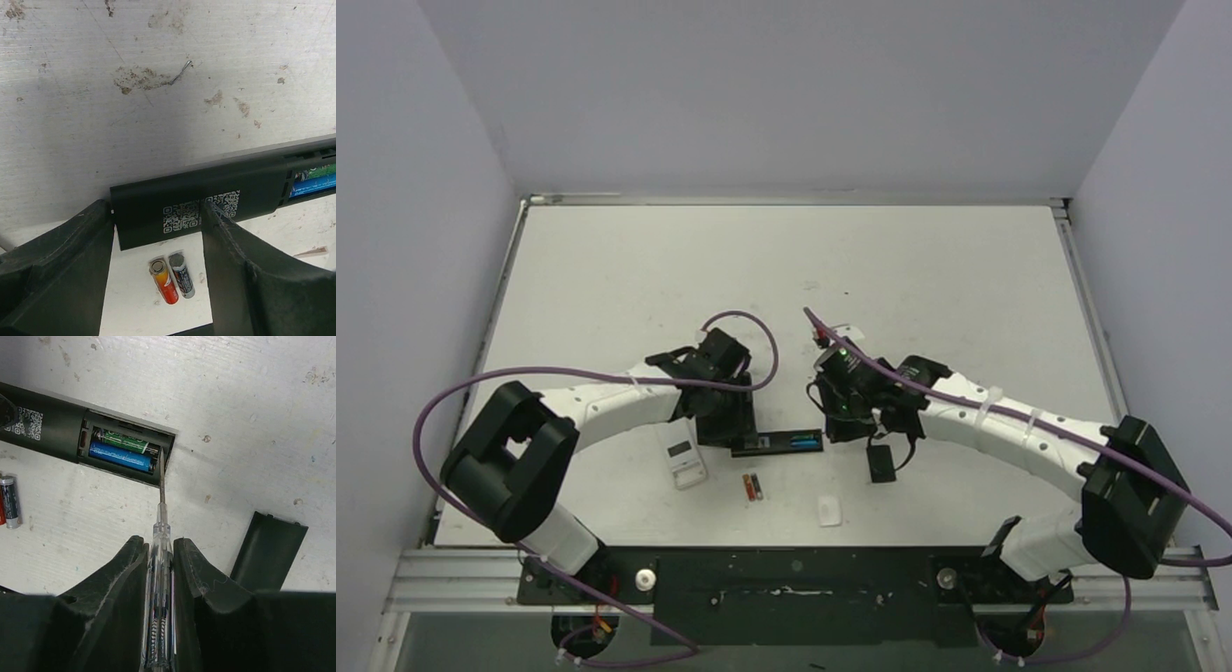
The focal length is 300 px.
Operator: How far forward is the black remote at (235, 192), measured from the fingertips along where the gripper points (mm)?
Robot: 7
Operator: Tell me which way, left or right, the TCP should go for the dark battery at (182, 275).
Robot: right
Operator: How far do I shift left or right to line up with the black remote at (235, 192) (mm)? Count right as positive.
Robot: +40
